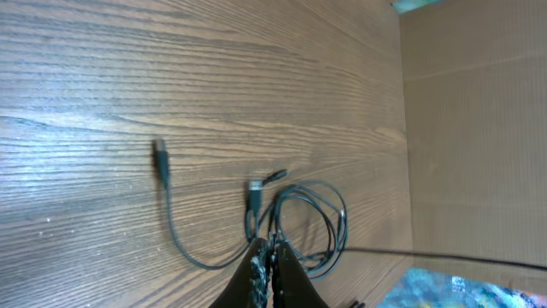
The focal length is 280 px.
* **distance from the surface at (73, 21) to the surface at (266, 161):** 0.258 m
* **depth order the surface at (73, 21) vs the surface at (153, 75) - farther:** The surface at (153, 75)
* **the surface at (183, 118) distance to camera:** 0.304 m
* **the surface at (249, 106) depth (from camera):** 0.378 m
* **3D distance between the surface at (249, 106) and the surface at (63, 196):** 0.230 m
